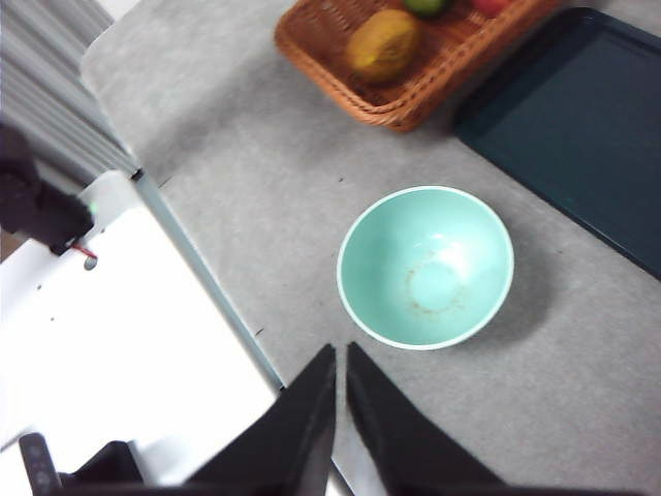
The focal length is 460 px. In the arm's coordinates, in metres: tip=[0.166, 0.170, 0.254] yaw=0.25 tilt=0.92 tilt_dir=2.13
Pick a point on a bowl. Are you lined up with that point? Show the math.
Bowl: pixel (426, 265)
Spot straight below the gripper: (463, 444)
Error right in the picture ≈ -0.013 m
Error up in the picture ≈ 0.132 m
Picture right, in the arm's axes = (cos(yaw), sin(yaw)) = (cos(0.25), sin(0.25)) = (0.969, 0.247)
Picture up, in the arm's axes = (-sin(yaw), cos(yaw)) = (-0.247, 0.969)
Move = error right * picture right + error up * picture up = -0.013 * (0.969, 0.247) + 0.132 * (-0.247, 0.969) = (-0.045, 0.125) m
Goal = tip + move = (0.166, 0.170) + (-0.045, 0.125) = (0.121, 0.295) m
Length of the move = sqrt((-0.045)^2 + 0.125^2) = 0.133 m
Lined up (within 0.02 m)? 0.133 >= 0.02, so no
